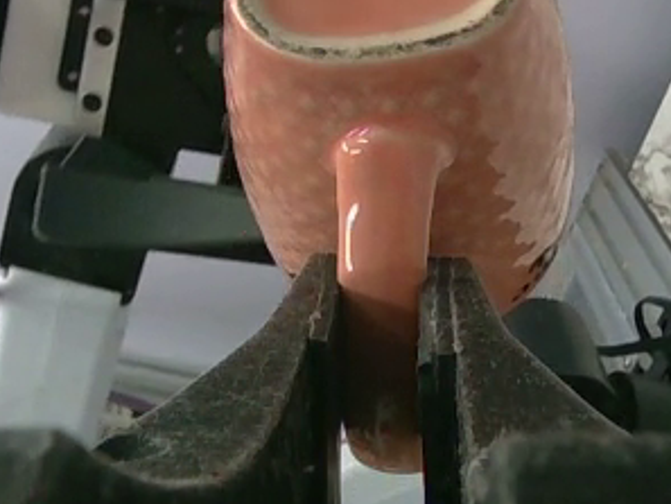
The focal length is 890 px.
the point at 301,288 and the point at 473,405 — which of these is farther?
the point at 301,288

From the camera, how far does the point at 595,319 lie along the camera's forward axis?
2.181ft

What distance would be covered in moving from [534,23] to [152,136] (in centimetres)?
18.3

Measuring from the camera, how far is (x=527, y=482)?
0.114 feet

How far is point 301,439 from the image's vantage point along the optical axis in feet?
0.275

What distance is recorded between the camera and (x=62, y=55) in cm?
27.2

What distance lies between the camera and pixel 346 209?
0.127m

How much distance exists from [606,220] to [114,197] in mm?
505

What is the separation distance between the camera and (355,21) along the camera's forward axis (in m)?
0.119

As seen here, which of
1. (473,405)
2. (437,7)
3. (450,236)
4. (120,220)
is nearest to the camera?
(473,405)

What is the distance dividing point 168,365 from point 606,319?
14.87 inches

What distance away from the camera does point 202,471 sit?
7.0 cm

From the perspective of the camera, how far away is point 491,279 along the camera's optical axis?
15.1 cm

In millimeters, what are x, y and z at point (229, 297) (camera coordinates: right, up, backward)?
(-88, -37, -773)

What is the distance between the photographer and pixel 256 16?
0.396 ft

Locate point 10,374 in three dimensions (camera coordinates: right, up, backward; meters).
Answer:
(-0.141, -0.052, -0.410)

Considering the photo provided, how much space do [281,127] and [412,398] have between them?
0.142ft

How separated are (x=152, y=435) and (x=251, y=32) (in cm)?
6.0

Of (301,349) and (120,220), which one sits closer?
(301,349)

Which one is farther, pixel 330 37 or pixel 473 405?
pixel 330 37

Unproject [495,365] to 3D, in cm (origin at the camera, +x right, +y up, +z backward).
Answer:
(1.7, -1.2, -9.5)

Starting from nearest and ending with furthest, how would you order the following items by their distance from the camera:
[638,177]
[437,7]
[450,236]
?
[437,7]
[450,236]
[638,177]

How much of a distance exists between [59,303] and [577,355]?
9.37 inches
